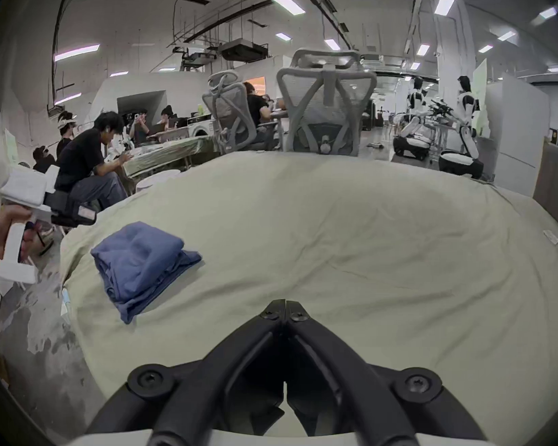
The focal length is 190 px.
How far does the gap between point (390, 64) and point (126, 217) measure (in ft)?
27.080

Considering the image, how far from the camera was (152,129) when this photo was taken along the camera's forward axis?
2.684 meters

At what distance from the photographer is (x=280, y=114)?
1135 millimetres

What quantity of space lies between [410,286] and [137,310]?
0.412 m

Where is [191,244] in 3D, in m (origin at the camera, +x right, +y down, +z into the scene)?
(-0.180, 0.045, 0.370)

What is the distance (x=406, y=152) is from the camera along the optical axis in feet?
9.218

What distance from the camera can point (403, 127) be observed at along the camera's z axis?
2.890 metres

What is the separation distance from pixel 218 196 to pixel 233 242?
10.17 inches

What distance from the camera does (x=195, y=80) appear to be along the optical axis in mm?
5369

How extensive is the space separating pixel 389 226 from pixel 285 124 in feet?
3.389

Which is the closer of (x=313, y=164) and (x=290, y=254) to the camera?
(x=290, y=254)

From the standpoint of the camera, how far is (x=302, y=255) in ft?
1.052

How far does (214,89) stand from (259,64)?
6.170 m

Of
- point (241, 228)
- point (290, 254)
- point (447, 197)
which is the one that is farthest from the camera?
point (447, 197)

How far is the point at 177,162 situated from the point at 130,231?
5.618 feet

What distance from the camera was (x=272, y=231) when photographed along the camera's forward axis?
1.286ft

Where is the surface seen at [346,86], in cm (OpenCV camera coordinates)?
(31.8, -65.2, 73.2)

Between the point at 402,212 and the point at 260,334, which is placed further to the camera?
the point at 402,212

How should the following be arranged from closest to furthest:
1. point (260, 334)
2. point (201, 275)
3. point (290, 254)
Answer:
1. point (260, 334)
2. point (201, 275)
3. point (290, 254)

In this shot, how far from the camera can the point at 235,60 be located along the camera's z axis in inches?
200.64

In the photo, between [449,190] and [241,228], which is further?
[449,190]

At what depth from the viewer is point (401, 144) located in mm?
2812

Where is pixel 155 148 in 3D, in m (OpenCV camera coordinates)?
(-1.179, -0.695, 1.503)
